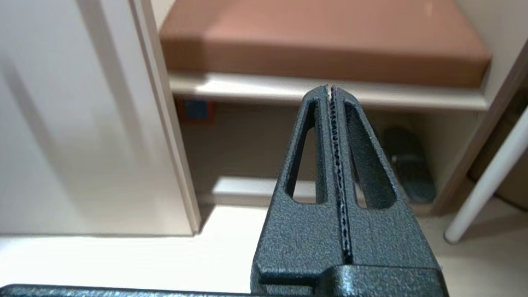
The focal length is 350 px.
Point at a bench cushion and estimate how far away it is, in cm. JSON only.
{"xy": [269, 17], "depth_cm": 75.8}
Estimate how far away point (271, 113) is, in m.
1.187
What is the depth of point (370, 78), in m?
0.746
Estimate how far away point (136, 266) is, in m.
0.860
